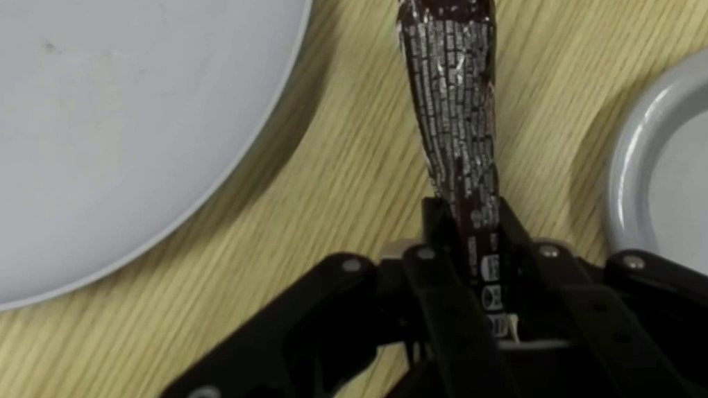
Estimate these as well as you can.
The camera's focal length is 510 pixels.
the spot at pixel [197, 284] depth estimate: 191 mm.
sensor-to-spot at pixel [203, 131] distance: 190 mm.
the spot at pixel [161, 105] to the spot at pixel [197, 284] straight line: 69 mm.
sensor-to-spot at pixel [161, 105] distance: 193 mm.
